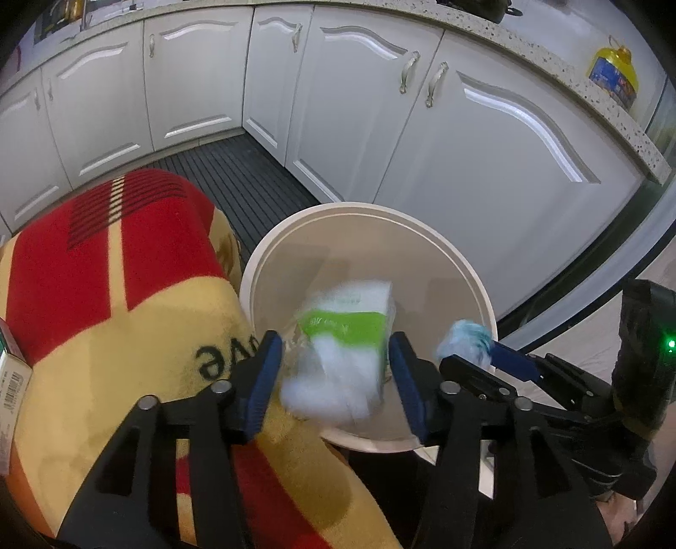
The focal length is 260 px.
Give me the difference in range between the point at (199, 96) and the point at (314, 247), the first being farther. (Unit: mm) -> About 522 millimeters
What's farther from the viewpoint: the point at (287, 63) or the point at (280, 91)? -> The point at (280, 91)
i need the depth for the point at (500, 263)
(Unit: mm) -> About 463 millimeters
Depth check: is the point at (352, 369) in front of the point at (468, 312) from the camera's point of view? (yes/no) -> Yes
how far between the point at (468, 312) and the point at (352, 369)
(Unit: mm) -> About 232 millimeters
